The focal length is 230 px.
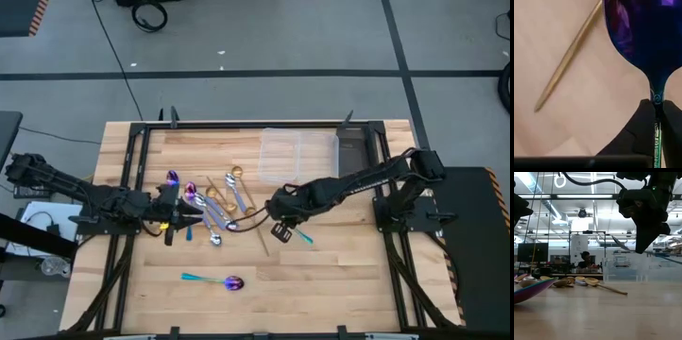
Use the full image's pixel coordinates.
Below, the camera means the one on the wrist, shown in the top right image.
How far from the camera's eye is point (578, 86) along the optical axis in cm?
19.7

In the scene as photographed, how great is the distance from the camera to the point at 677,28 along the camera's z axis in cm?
7.8

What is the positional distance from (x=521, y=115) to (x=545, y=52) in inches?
2.36

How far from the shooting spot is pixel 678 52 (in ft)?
0.273

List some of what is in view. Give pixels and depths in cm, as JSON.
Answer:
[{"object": "iridescent purple-blue spoon", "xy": [665, 0], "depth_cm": 7.5}]

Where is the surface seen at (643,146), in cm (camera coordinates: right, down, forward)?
(1.3, 1.7, 6.2)

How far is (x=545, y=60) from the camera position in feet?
0.670

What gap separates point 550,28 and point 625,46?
4.99 inches

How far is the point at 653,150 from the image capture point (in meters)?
0.062

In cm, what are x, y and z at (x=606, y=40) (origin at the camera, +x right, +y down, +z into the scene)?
(0.8, -3.6, 18.6)

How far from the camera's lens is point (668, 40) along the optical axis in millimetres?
81

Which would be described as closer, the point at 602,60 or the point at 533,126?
the point at 602,60

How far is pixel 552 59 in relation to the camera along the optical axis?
0.663 feet

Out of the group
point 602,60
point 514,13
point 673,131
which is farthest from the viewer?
point 514,13

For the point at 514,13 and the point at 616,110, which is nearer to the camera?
the point at 616,110

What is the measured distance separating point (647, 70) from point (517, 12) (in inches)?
6.24

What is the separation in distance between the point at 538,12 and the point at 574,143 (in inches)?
4.60

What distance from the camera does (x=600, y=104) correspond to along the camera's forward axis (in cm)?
19.2
